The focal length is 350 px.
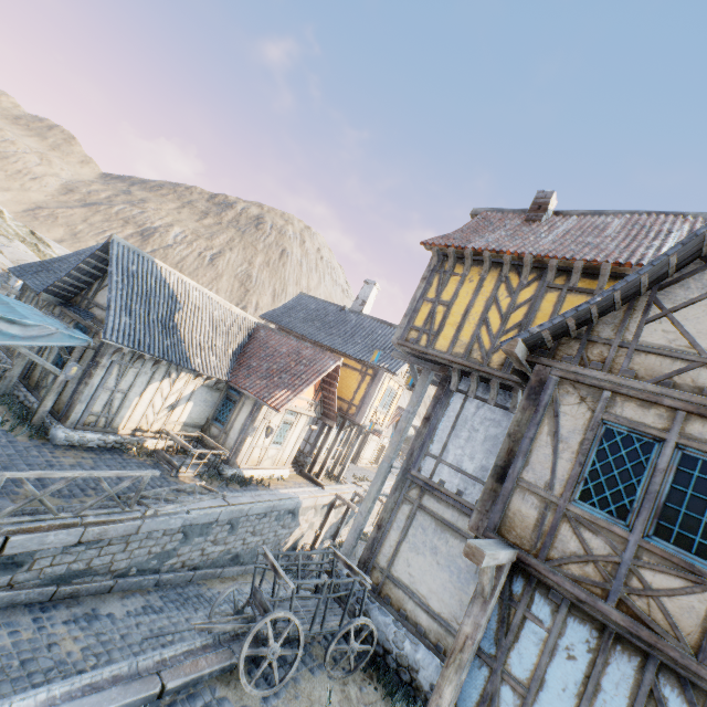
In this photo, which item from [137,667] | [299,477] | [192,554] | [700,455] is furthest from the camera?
[299,477]

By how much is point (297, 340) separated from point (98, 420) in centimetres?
842

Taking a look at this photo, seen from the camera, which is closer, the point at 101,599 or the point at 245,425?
the point at 101,599

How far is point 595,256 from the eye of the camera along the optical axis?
7.68 m

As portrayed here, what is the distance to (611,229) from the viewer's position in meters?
9.19

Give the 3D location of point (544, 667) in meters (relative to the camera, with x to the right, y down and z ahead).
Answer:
(2.60, 4.29, 4.82)

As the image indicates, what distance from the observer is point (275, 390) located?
14.4 meters

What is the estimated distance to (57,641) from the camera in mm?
6840

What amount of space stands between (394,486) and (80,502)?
7.69 m

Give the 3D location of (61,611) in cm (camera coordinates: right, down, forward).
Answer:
(-621, 548, 752)

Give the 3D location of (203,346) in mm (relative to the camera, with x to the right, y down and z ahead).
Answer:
(-6117, -293, 14445)

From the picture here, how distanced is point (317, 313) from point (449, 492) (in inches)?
643

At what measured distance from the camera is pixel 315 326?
21.8 metres

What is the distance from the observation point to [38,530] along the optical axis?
699 cm

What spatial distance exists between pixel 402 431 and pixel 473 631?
5123 mm

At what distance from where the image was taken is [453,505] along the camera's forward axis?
8.23 meters

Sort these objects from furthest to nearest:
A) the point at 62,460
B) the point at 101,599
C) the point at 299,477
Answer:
the point at 299,477, the point at 62,460, the point at 101,599

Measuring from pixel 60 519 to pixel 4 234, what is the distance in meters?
29.9

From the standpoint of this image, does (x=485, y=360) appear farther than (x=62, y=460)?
No

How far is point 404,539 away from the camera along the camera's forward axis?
28.2ft

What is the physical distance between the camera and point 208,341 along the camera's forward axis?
48.5 ft

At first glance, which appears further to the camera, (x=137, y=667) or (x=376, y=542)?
(x=376, y=542)

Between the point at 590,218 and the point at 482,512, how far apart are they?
9215 mm
